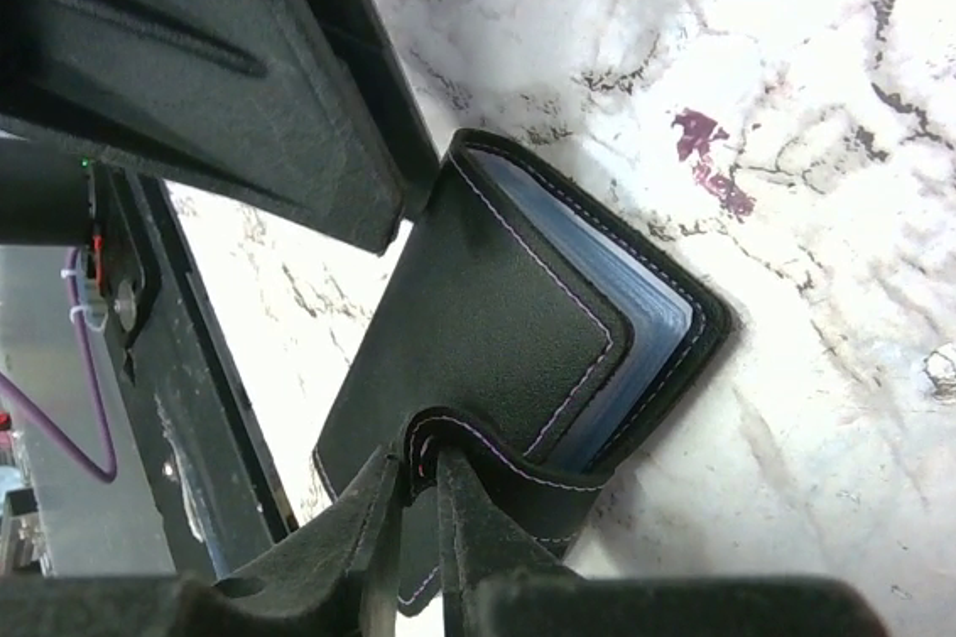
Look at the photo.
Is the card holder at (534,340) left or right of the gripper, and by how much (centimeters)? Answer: right by 2.2 cm
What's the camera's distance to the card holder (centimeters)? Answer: approximately 13.1 cm
